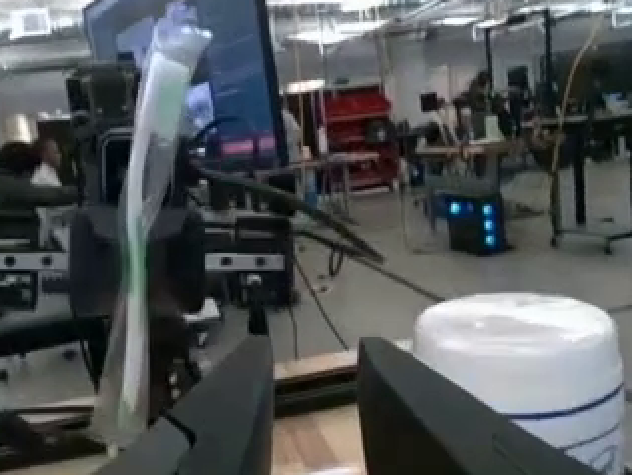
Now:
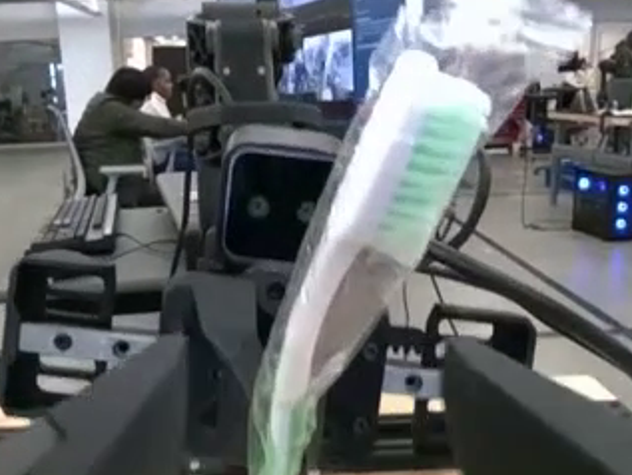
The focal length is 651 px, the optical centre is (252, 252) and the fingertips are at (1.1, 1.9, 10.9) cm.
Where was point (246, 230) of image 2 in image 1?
[116, 186]
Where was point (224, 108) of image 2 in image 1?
[96, 123]
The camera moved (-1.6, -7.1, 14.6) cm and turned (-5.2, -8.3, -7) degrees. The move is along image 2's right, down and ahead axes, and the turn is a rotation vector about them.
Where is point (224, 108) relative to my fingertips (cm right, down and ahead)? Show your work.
In image 1: (96, 123)
Lens distortion: small
With the camera's turn undone = (96, 123) rotated by (5.2, 8.3, 7) degrees = (211, 51)
Shift in y = 51 - 108 = -57 px
Pixels from centre = 51 - 252 = -201 px
Depth = (focal length × move down - pixels from centre × move ahead) / shift = (651 × (-7.1) - (-201) × 14.6) / (-57) = (-4622.1 - (-2934.6)) / (-57) = -1687.5 / (-57) = 29.6 cm
Right of the camera = (x - centre x) × depth / focal length = (224 - 252) × 29.6 / 651 = -1.3 cm
Down from the camera = (y - centre y) × depth / focal length = (108 - 252) × 29.6 / 651 = -6.5 cm
Offset = (right, down, depth) - fingertips = (-1.3, -6.5, 29.6) - (1.1, 1.9, 10.9) = (-2.4, -8.4, 18.7) cm
Is that point where the fingertips would close? no
